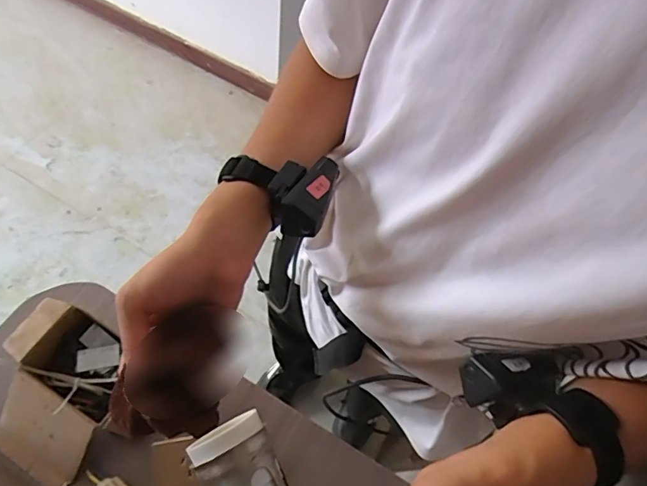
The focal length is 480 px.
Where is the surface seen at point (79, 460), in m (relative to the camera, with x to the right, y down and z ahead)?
(-0.290, 0.258, 0.558)

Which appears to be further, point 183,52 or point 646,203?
point 183,52

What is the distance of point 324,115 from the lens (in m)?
0.413

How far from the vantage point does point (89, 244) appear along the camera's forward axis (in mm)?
1607

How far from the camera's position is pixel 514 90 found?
0.240m

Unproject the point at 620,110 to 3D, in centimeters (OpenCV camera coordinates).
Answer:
(12.9, -5.8, 21.4)

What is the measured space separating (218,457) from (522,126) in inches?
8.42

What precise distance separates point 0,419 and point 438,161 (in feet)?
2.040

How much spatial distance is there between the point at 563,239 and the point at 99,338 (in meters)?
0.570

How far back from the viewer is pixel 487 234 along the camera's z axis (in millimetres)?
298

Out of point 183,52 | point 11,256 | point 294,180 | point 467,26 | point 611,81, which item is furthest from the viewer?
point 183,52

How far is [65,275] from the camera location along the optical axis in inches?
61.01

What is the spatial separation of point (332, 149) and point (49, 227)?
4.982ft

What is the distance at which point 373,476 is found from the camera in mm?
622

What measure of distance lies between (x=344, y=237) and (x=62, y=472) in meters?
0.460

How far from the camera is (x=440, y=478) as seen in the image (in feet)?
0.826

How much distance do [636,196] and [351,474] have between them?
20.59 inches

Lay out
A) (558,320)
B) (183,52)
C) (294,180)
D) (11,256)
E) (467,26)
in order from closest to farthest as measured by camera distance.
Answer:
(467,26), (558,320), (294,180), (11,256), (183,52)

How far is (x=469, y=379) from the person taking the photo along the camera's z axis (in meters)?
0.338

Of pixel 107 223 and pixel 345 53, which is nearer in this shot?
pixel 345 53

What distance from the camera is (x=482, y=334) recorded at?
1.072 ft

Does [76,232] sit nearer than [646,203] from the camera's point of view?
No

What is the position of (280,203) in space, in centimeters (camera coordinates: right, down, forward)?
(-3.2, -2.9, 34.9)
